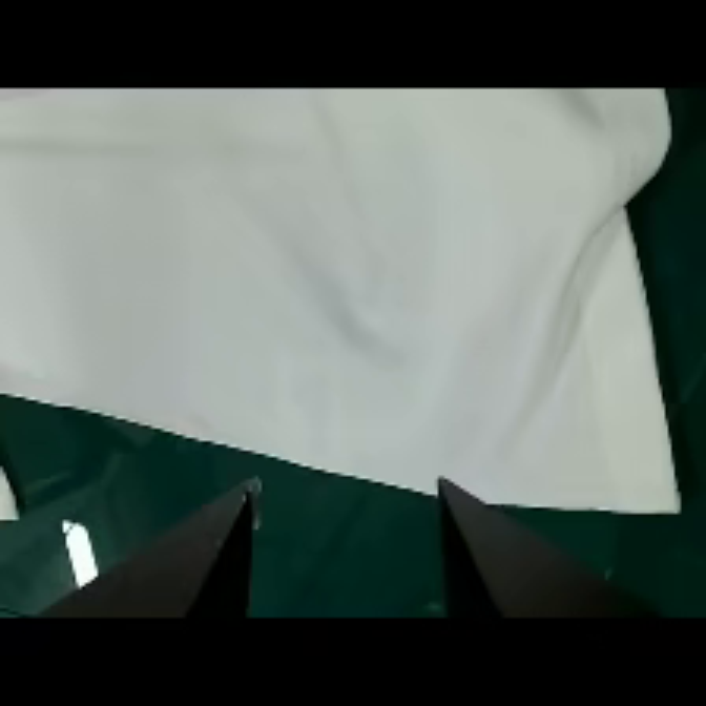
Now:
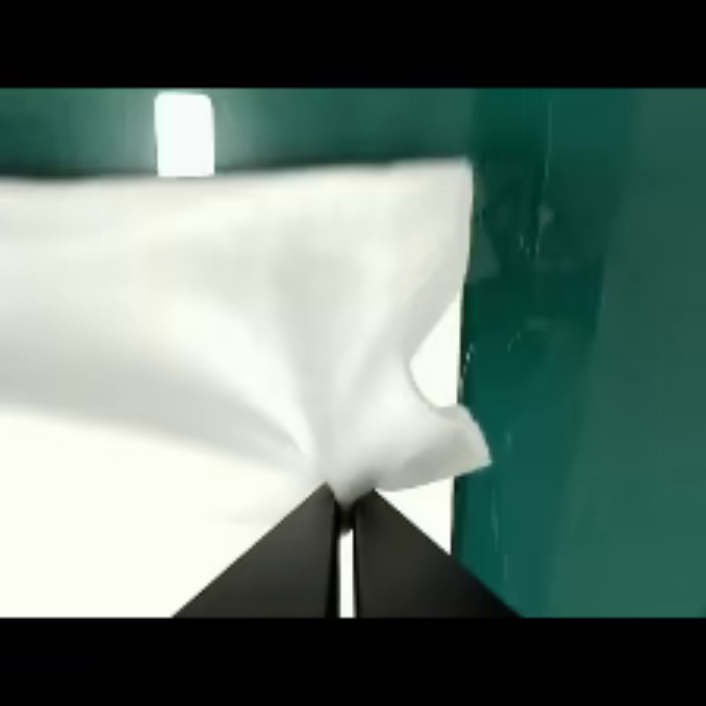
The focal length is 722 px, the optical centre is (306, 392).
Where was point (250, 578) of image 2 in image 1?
on the gripper
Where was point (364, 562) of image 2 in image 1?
on the gripper
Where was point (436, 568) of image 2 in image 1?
on the gripper
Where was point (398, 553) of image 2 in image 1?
on the gripper
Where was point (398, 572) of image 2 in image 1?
on the gripper
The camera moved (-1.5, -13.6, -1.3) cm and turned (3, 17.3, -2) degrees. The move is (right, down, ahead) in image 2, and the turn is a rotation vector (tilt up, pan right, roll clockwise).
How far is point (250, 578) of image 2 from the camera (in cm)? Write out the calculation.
In image 1: it moves with the camera, so can't triangulate
Depth by eye ≈ 11.6 cm
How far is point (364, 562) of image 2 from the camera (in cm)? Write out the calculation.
In image 1: it moves with the camera, so can't triangulate
Depth by eye ≈ 13.3 cm
